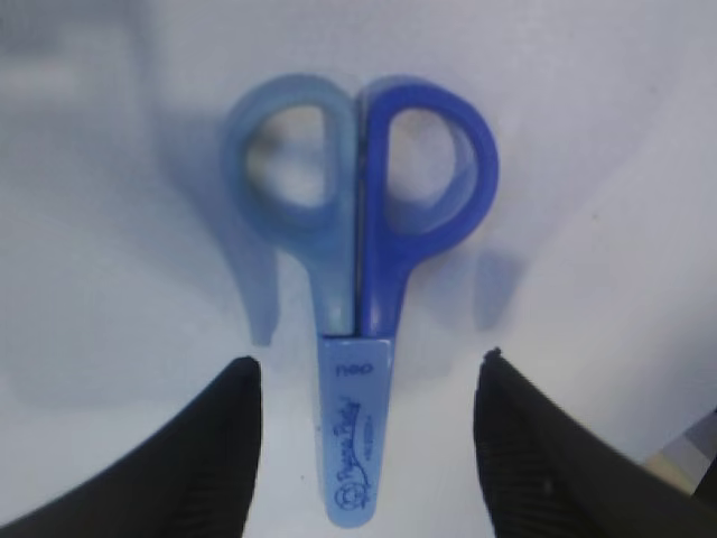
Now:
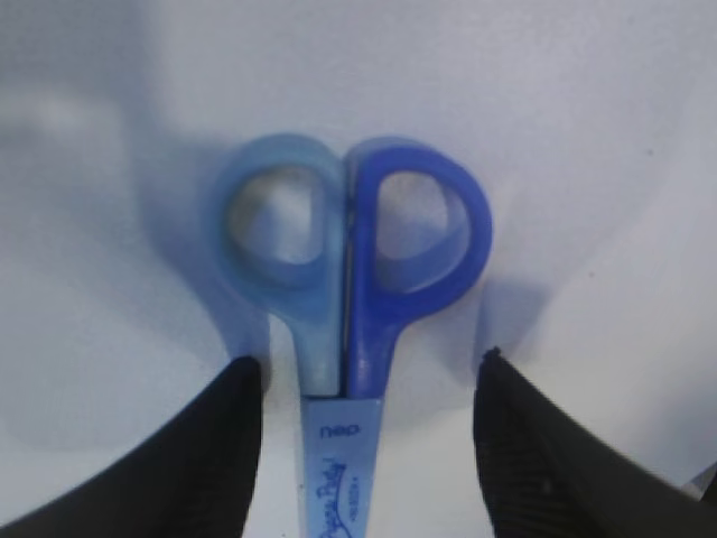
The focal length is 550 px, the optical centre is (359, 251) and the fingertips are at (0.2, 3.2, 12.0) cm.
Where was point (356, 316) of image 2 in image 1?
[369, 256]
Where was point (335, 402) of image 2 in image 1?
[350, 342]
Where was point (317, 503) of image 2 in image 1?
[334, 443]
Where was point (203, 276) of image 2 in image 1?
[222, 218]
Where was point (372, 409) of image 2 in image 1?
[384, 349]
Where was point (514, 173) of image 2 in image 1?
[518, 110]
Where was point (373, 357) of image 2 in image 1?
[385, 298]
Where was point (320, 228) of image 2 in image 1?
[334, 168]
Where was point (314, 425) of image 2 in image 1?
[330, 363]
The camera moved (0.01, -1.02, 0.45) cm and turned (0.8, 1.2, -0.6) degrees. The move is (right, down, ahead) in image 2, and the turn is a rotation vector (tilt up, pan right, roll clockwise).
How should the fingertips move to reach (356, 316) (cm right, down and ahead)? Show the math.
In image 1: (369, 256)
Lens distortion: small
With the camera's turn undone = (369, 256) rotated by (-0.8, -1.2, 0.6) degrees = (357, 264)
Shift in y = 264 - 316 = -52 px
Pixels from centre = 264 - 251 = 13 px
Depth = (focal length × move down - pixels from centre × move ahead) / shift = (550 × (-1.02) - 13 × 0.45) / (-52) = (-561 - 5.85) / (-52) = -566.85 / (-52) = 10.9 cm
Right of the camera = (x - centre x) × depth / focal length = (356 - 359) × 10.9 / 550 = -0.1 cm
Down from the camera = (y - centre y) × depth / focal length = (316 - 251) × 10.9 / 550 = 1.3 cm
Offset = (right, down, depth) - fingertips = (-0.1, 1.3, 10.9) - (0.2, 3.2, 12.0) = (-0.3, -1.9, -1.1) cm
Is that point where the fingertips would close? no
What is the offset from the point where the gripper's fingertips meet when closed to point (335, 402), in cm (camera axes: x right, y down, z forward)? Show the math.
In image 1: (350, 342)
Lens distortion: small
With the camera's turn undone = (350, 342) rotated by (-0.8, -1.2, 0.6) degrees = (337, 350)
Shift in y = 350 - 402 = -52 px
Pixels from centre = 350 - 251 = 99 px
Depth = (focal length × move down - pixels from centre × move ahead) / shift = (550 × (-1.02) - 99 × 0.45) / (-52) = (-561 - 44.55) / (-52) = -605.55 / (-52) = 11.6 cm
Right of the camera = (x - centre x) × depth / focal length = (335 - 359) × 11.6 / 550 = -0.5 cm
Down from the camera = (y - centre y) × depth / focal length = (402 - 251) × 11.6 / 550 = 3.2 cm
Offset = (right, down, depth) - fingertips = (-0.5, 3.2, 11.6) - (0.2, 3.2, 12.0) = (-0.7, 0.0, -0.4) cm
Is that point where the fingertips would close? yes
